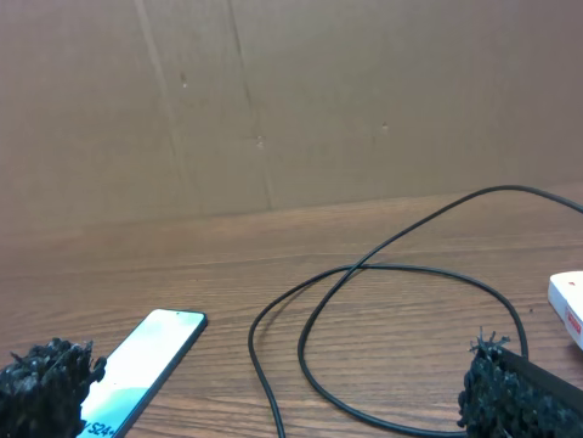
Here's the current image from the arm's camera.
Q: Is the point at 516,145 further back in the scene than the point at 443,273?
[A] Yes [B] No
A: [A]
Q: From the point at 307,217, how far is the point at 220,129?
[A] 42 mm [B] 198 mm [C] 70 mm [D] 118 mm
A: [B]
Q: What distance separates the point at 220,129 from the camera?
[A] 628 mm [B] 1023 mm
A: [A]
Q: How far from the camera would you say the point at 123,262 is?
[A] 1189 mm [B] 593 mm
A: [B]
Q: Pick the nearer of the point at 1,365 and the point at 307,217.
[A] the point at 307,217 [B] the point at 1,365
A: [B]
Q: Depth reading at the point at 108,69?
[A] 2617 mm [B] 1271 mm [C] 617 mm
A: [C]
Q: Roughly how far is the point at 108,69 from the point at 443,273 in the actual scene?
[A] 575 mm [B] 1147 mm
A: [A]
